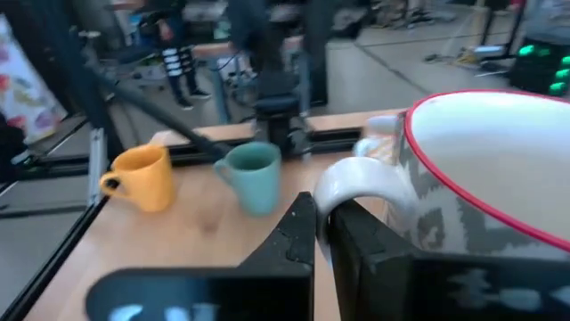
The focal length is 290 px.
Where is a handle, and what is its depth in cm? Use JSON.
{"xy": [359, 176], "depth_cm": 9.2}
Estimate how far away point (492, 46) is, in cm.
351.8
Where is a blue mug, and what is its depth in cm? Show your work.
Pixel: (250, 160)
Endpoints: (237, 147), (278, 201)
Size in pixels = √((278 − 237)² + (201 − 147)²) = 68 px
Physical size ≈ 11.5 cm
Distance from the camera = focal length × physical size / size in pixels = 290 × 11.5 / 68 = 49.0 cm
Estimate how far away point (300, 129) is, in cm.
65.0
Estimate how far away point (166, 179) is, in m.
0.51
